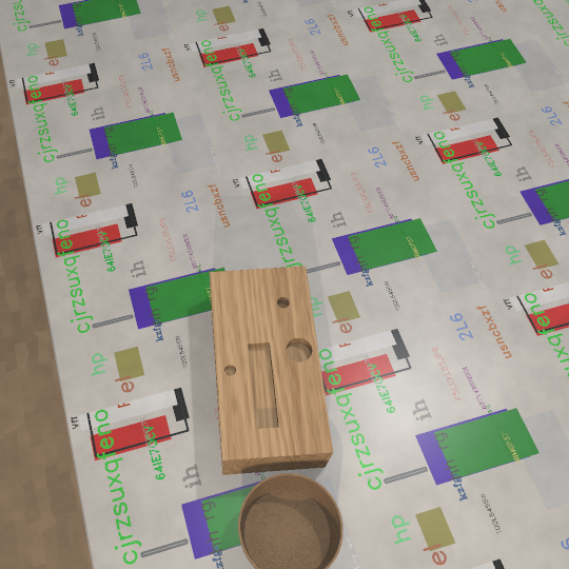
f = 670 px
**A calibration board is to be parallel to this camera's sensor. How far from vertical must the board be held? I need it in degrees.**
61 deg

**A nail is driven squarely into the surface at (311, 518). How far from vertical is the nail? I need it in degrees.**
0 deg

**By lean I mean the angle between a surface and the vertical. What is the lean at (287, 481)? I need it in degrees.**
6 deg

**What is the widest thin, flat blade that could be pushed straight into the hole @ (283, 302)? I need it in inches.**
0.5 in

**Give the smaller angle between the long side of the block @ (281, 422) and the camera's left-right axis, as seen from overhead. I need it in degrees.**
84 deg

